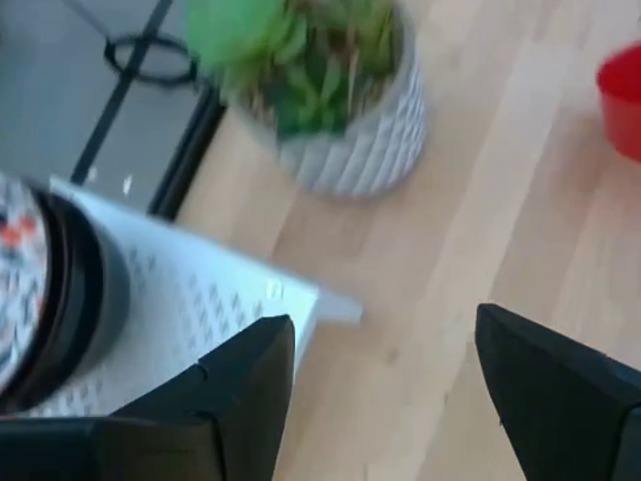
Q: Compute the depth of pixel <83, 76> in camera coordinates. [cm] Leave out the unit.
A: 171.8
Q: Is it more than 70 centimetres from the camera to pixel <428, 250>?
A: No.
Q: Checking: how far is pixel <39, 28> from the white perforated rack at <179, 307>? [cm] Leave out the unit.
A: 214.8
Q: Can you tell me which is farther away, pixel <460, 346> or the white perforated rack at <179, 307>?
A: pixel <460, 346>
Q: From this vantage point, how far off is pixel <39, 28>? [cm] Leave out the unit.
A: 185.8
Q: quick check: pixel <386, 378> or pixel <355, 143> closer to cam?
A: pixel <355, 143>
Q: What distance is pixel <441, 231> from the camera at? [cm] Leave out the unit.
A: 35.2
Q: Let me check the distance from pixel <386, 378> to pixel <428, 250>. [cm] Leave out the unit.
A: 10.8
